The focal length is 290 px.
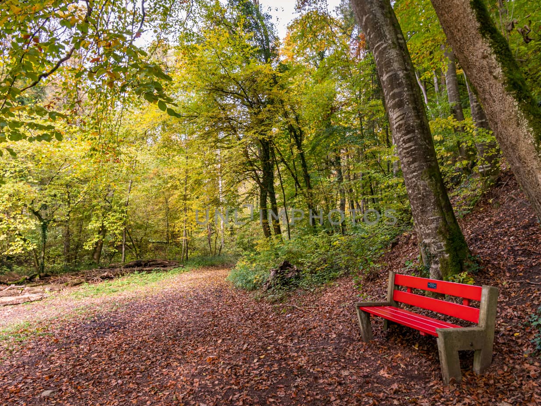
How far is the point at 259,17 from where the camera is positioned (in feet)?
48.1

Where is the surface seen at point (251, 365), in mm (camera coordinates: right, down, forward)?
(-248, 2262, 3960)

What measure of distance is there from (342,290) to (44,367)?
17.8 feet

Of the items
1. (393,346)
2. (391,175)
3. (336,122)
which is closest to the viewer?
(393,346)

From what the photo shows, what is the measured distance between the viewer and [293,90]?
11.5m

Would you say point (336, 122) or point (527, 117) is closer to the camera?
point (527, 117)

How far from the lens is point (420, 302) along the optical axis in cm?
347

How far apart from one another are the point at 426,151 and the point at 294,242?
19.4 feet

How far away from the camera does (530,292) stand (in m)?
3.35

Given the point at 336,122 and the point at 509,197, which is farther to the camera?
the point at 336,122

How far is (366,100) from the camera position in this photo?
12.0 meters

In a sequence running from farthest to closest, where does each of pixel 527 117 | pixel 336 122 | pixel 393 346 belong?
pixel 336 122 → pixel 393 346 → pixel 527 117

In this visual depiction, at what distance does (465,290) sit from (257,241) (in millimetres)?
8413

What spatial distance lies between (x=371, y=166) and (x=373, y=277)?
8.33 m

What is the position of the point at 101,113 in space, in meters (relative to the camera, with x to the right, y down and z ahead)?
(-2.70, -1.43, 4.98)

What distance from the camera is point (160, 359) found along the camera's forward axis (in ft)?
15.4

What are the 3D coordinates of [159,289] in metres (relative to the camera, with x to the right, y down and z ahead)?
(-4.36, 3.50, 11.85)

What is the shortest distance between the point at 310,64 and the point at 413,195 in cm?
1238

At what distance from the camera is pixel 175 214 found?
21.9 metres

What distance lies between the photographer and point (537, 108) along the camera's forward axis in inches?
117

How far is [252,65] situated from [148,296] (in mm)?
9101

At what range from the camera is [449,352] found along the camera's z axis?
2568 millimetres

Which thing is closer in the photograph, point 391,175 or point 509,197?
point 509,197
